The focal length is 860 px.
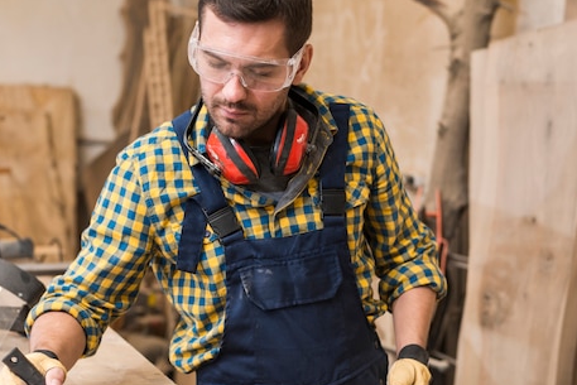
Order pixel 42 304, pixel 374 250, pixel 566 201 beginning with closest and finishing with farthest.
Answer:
pixel 42 304 < pixel 374 250 < pixel 566 201

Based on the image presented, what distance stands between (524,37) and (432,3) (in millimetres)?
517

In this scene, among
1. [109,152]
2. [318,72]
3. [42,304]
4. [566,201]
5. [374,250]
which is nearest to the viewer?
[42,304]

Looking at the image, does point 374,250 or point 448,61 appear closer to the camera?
point 374,250

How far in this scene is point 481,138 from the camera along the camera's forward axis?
3.17m

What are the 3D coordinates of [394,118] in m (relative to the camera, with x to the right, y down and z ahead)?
(0.51, -0.35, 4.10)

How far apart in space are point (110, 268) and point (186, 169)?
29cm

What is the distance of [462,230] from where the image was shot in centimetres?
344

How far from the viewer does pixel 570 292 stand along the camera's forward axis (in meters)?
2.81

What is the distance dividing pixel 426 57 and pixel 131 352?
207 centimetres

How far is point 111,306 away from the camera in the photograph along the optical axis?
6.62 feet

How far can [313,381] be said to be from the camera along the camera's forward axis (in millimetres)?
2005

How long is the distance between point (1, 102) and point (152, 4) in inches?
61.2

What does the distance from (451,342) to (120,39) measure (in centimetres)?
498

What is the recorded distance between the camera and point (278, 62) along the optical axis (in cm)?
193

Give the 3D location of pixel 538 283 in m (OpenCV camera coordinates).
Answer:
(0.85, 0.31, 2.93)

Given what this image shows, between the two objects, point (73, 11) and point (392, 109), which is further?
point (73, 11)

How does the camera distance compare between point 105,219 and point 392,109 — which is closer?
point 105,219

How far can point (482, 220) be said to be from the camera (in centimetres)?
317

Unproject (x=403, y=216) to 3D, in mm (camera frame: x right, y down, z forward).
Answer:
(302, 63, 2256)

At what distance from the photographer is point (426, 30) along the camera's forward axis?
384cm

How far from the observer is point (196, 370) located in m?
2.10

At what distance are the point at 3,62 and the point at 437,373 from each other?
5.06 metres
